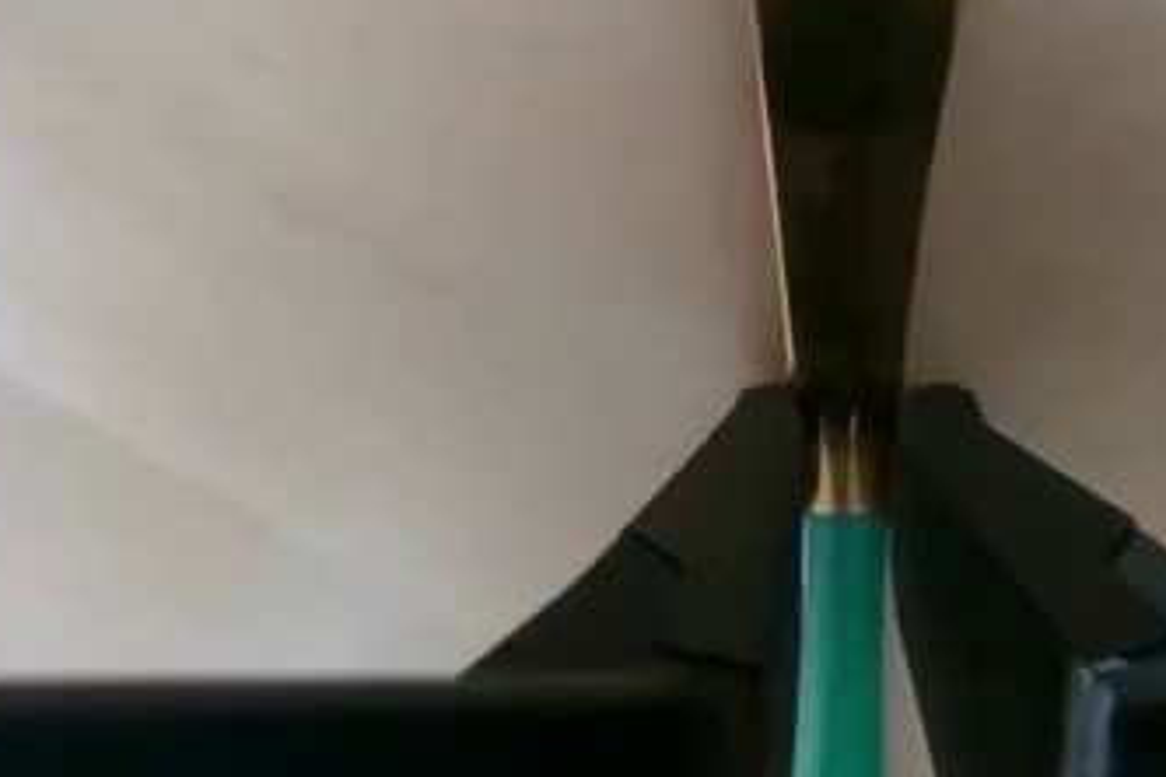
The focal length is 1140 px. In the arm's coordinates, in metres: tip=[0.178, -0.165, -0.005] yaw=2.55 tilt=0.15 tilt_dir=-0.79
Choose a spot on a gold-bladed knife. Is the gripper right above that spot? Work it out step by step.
Gold-bladed knife: pixel (849, 19)
Spot straight below the gripper: (843, 457)
Error right in the image ≈ -0.001 m
Error up in the image ≈ 0.041 m
Image right, in the arm's axes = (cos(yaw), sin(yaw)) = (cos(2.55), sin(2.55)) = (-0.830, 0.558)
Image up, in the arm's axes = (-sin(yaw), cos(yaw)) = (-0.558, -0.830)
Move = error right × image right + error up × image up = -0.001 × (-0.830, 0.558) + 0.041 × (-0.558, -0.830) = (-0.022, -0.035) m
New position = tip + move = (0.178, -0.165) + (-0.022, -0.035) = (0.156, -0.200) m
Distance to move = √((-0.022)² + (-0.035)²) = 0.041 m
Lined up (within 0.02 m)? 0.041 ≥ 0.02, so no
